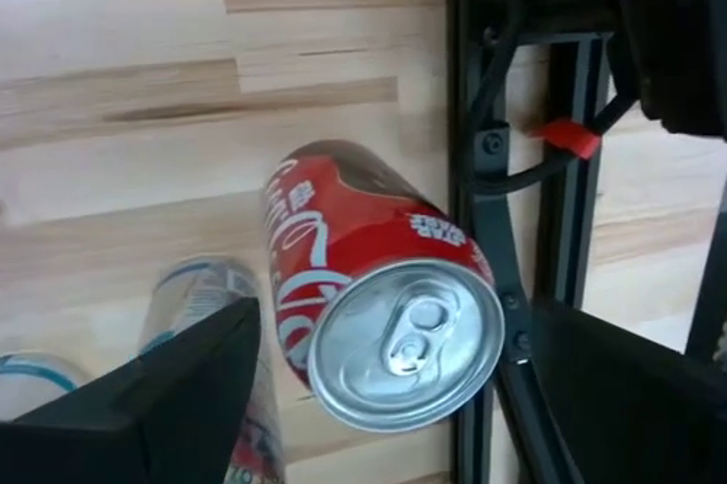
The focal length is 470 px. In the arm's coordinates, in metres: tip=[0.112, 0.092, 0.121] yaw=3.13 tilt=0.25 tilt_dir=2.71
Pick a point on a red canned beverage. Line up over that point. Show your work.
Red canned beverage: pixel (384, 310)
Where the gripper would land: (392, 298)
Gap right in the image ~ -0.002 m
Gap up in the image ~ -0.003 m
Image right, in the arm's axes = (cos(yaw), sin(yaw)) = (cos(3.13), sin(3.13)) = (-1.000, 0.012)
Image up, in the arm's axes = (-sin(yaw), cos(yaw)) = (-0.012, -1.000)
Move = gap right * image right + gap up * image up = -0.002 * (-1.000, 0.012) + (-0.003) * (-0.012, -1.000) = (0.002, 0.003) m
New position = tip + move = (0.112, 0.092) + (0.002, 0.003) = (0.114, 0.095) m
Length of the move = sqrt(0.002**2 + 0.003**2) = 0.004 m
Lined up before moving (within 0.02 m)? 0.004 < 0.02, so yes
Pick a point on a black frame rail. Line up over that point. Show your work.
Black frame rail: pixel (476, 156)
Where the gripper would land: (392, 298)
Gap right in the image ~ 0.069 m
Gap up in the image ~ 0.004 m
Image right, in the arm's axes = (cos(yaw), sin(yaw)) = (cos(3.13), sin(3.13)) = (-1.000, 0.012)
Image up, in the arm's axes = (-sin(yaw), cos(yaw)) = (-0.012, -1.000)
Move = gap right * image right + gap up * image up = 0.069 * (-1.000, 0.012) + 0.004 * (-0.012, -1.000) = (-0.069, -0.003) m
New position = tip + move = (0.112, 0.092) + (-0.069, -0.003) = (0.043, 0.089) m
Length of the move = sqrt((-0.069)**2 + (-0.003)**2) = 0.069 m
Lined up before moving (within 0.02 m)? 0.069 >= 0.02, so no
